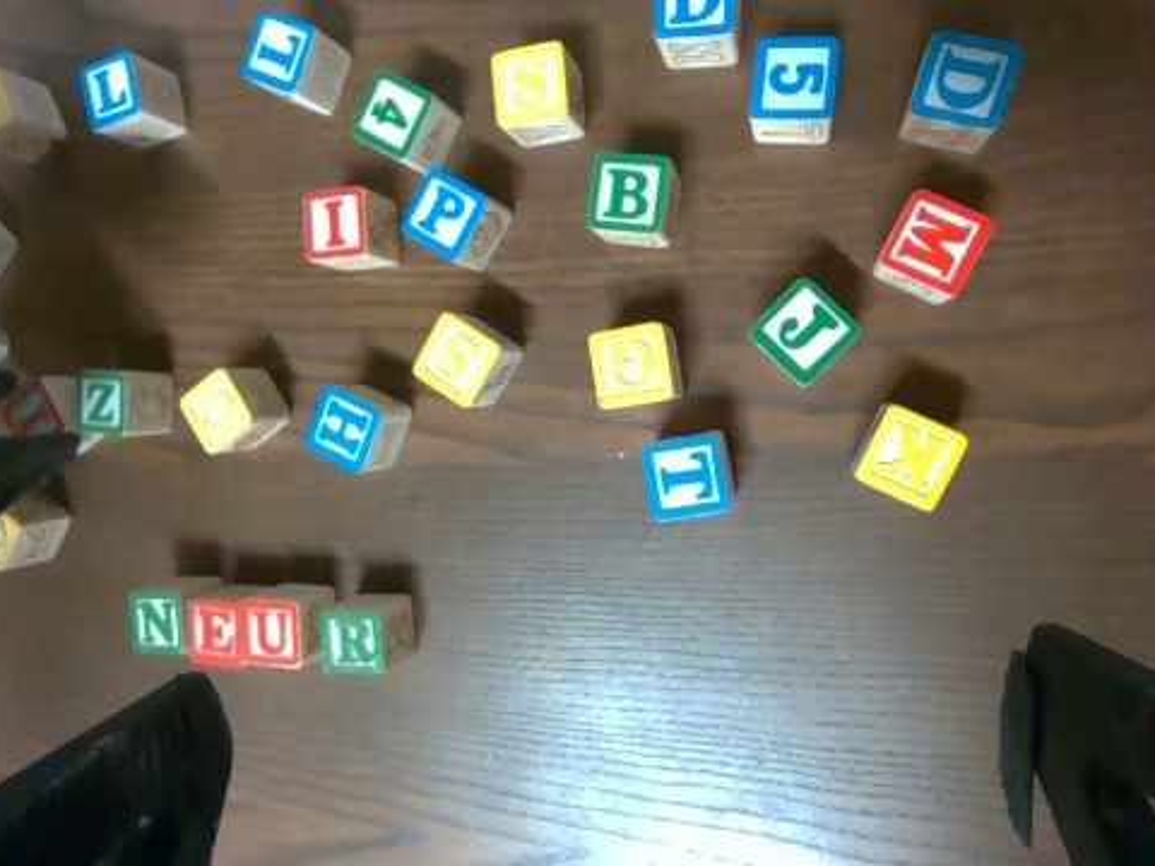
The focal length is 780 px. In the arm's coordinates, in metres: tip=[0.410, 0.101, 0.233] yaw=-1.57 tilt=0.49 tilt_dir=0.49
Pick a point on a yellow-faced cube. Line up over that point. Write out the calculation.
Yellow-faced cube: pixel (634, 352)
Spot straight below the gripper: (739, 514)
Offset right in the image ≈ -0.039 m
Offset up in the image ≈ 0.065 m
Image right, in the arm's axes = (cos(yaw), sin(yaw)) = (cos(-1.57), sin(-1.57)) = (0.001, -1.000)
Image up, in the arm's axes = (-sin(yaw), cos(yaw)) = (1.000, 0.001)
Move = offset right × image right + offset up × image up = -0.039 × (0.001, -1.000) + 0.065 × (1.000, 0.001) = (0.065, 0.039) m
Target = tip + move = (0.410, 0.101) + (0.065, 0.039) = (0.475, 0.140) m
Distance to move = √(0.065² + 0.039²) = 0.076 m
Lined up before moving (within 0.02 m)? 0.076 ≥ 0.02, so no
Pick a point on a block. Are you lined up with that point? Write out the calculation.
Block: pixel (944, 232)
Spot straight below the gripper: (739, 514)
Offset right in the image ≈ 0.073 m
Offset up in the image ≈ 0.106 m
Image right, in the arm's axes = (cos(yaw), sin(yaw)) = (cos(-1.57), sin(-1.57)) = (0.001, -1.000)
Image up, in the arm's axes = (-sin(yaw), cos(yaw)) = (1.000, 0.001)
Move = offset right × image right + offset up × image up = 0.073 × (0.001, -1.000) + 0.106 × (1.000, 0.001) = (0.106, -0.073) m
Target = tip + move = (0.410, 0.101) + (0.106, -0.073) = (0.516, 0.028) m
Distance to move = √(0.106² + (-0.073)²) = 0.129 m
Lined up (within 0.02 m)? 0.129 ≥ 0.02, so no
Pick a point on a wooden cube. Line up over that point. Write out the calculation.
Wooden cube: pixel (8, 109)
Spot straight below the gripper: (739, 514)
Offset right in the image ≈ -0.348 m
Offset up in the image ≈ 0.189 m
Image right, in the arm's axes = (cos(yaw), sin(yaw)) = (cos(-1.57), sin(-1.57)) = (0.001, -1.000)
Image up, in the arm's axes = (-sin(yaw), cos(yaw)) = (1.000, 0.001)
Move = offset right × image right + offset up × image up = -0.348 × (0.001, -1.000) + 0.189 × (1.000, 0.001) = (0.189, 0.348) m
Target = tip + move = (0.410, 0.101) + (0.189, 0.348) = (0.599, 0.449) m
Distance to move = √(0.189² + 0.348²) = 0.396 m
Lined up before moving (within 0.02 m)? 0.396 ≥ 0.02, so no
